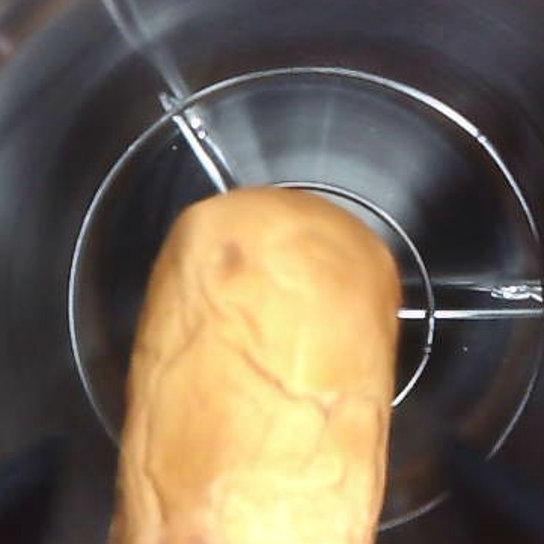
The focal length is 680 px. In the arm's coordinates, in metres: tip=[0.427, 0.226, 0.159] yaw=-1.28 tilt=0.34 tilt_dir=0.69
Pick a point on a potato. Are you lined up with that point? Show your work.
Potato: pixel (261, 433)
Going straight down, the gripper lands at: (255, 456)
Offset right in the image ≈ 0.004 m
Offset up in the image ≈ 0.008 m
Image right, in the arm's axes = (cos(yaw), sin(yaw)) = (cos(-1.28), sin(-1.28)) = (0.287, -0.958)
Image up, in the arm's axes = (-sin(yaw), cos(yaw)) = (0.958, 0.287)
Move = offset right × image right + offset up × image up = 0.004 × (0.287, -0.958) + 0.008 × (0.958, 0.287) = (0.009, -0.002) m
Target = tip + move = (0.427, 0.226) + (0.009, -0.002) = (0.436, 0.224) m
Length of the move = √(0.009² + (-0.002)²) = 0.009 m
Lined up (within 0.02 m)? 0.009 < 0.02, so yes
